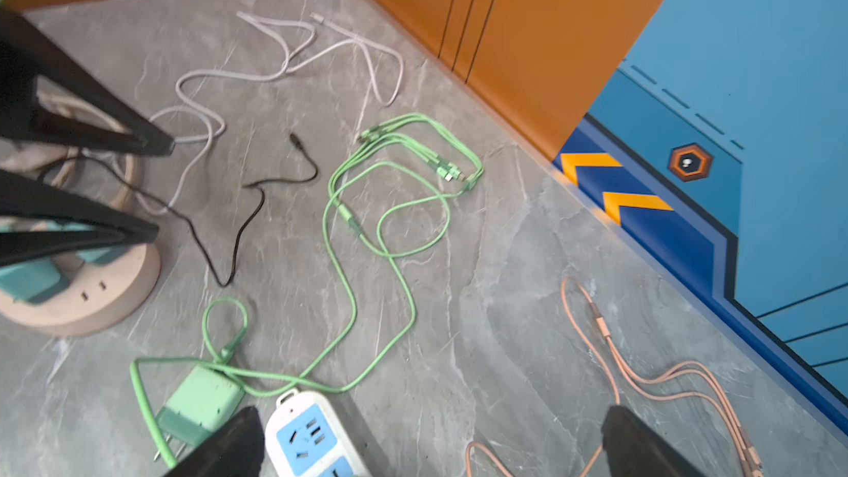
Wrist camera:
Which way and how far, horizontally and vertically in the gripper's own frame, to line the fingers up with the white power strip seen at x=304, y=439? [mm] The in-plane displacement from the gripper axis to the white power strip seen at x=304, y=439 amounts to 100 millimeters left and 162 millimeters down.
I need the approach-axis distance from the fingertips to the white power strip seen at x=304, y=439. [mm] The gripper's remaining advance to be level with the white power strip seen at x=304, y=439 is 104 millimeters.
